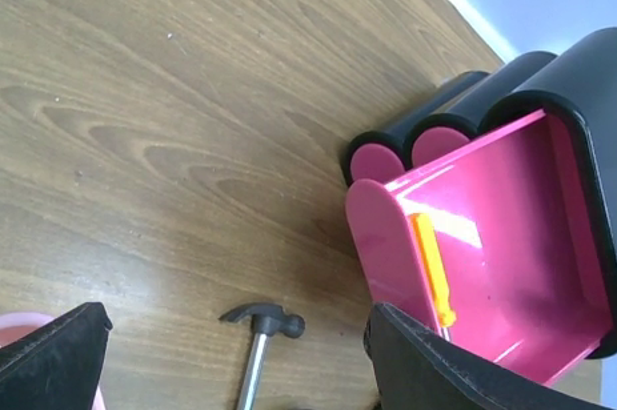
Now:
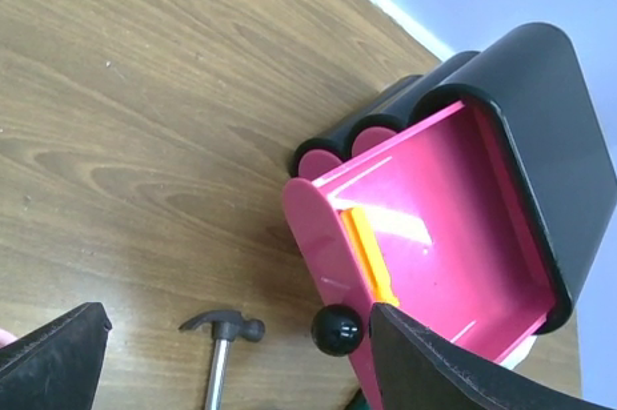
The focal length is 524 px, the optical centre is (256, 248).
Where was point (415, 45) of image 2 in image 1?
[474, 38]
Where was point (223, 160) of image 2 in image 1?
[276, 146]
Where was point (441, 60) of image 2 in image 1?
[502, 57]
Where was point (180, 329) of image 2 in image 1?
[220, 320]
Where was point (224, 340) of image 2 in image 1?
[263, 334]
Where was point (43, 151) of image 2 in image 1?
[98, 124]
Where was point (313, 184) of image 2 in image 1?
[386, 187]
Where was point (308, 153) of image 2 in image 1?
[363, 147]
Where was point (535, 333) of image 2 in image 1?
[587, 357]
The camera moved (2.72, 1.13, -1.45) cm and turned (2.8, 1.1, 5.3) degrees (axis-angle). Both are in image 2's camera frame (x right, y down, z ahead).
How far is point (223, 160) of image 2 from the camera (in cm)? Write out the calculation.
Same point in image 1: (276, 146)
Lens distortion: small
Without the rotation = (276, 146) rotated by (-2.8, -1.1, -5.3) degrees = (258, 171)
Shift in x = 258 - 223 = 35 px
Pixels from centre = 258 - 256 = 2 px
Depth = (focal length × move right - pixels from centre × move ahead) / shift = (524 × 2.72 - 2 × (-1.45)) / 35 = (1425.28 - (-2.9)) / 35 = 1428.18 / 35 = 40.8 cm
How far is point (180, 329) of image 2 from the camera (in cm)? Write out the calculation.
Same point in image 1: (220, 320)
Lens distortion: small
Without the rotation = (220, 320) rotated by (-2.8, -1.1, -5.3) degrees = (218, 350)
Shift in x = 218 - 180 = 38 px
Pixels from centre = 218 - 256 = -38 px
Depth = (focal length × move right - pixels from centre × move ahead) / shift = (524 × 2.72 - (-38) × (-1.45)) / 38 = (1425.28 - 55.1) / 38 = 1370.18 / 38 = 36.1 cm
